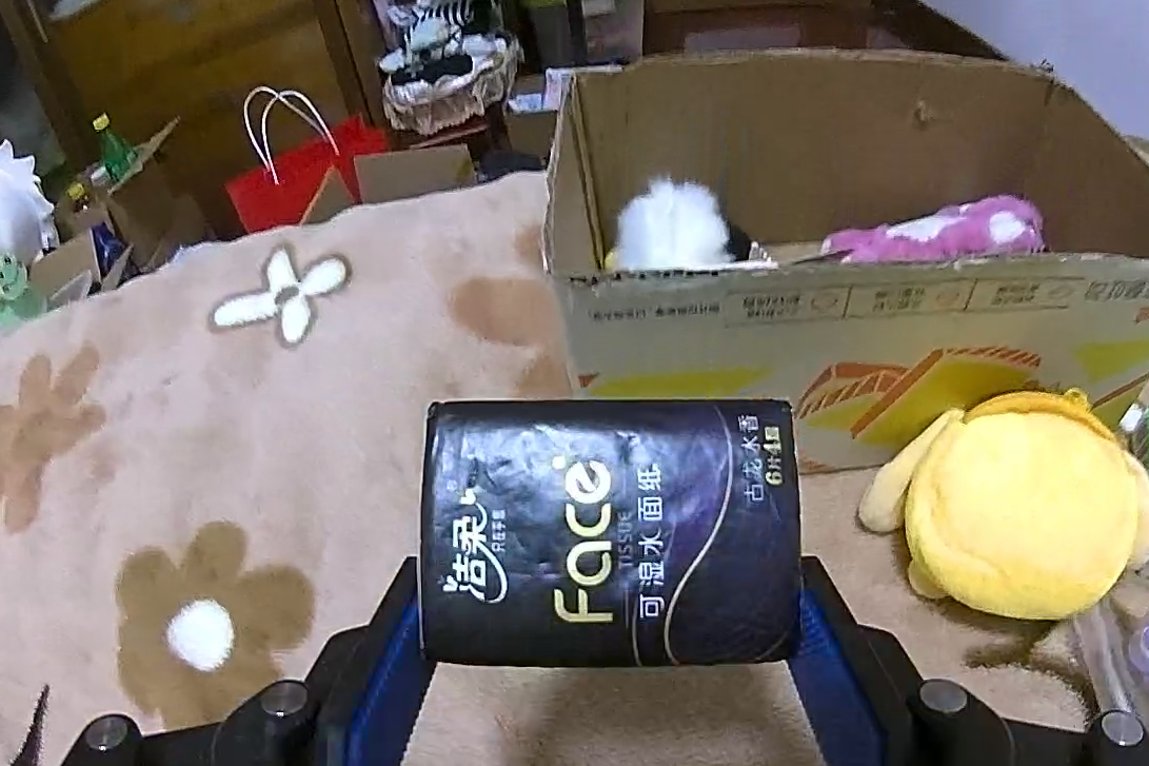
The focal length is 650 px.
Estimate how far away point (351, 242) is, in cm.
37.1
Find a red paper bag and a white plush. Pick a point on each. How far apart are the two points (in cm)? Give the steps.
Red paper bag: at (306, 189), depth ~ 73.6 cm
White plush: at (675, 226), depth ~ 27.0 cm
Gap across the image ~ 46.3 cm
Depth gap = 73.6 - 27.0 = 46.6 cm
Straight-line distance = sqrt(gap across the image**2 + depth gap**2) = sqrt(46.3**2 + 46.6**2) = 65.7 cm
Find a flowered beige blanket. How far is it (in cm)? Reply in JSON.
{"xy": [96, 452], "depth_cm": 29.0}
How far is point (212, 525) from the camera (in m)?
0.256
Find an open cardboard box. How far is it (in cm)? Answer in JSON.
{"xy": [875, 326], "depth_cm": 17.9}
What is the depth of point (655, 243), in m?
0.272
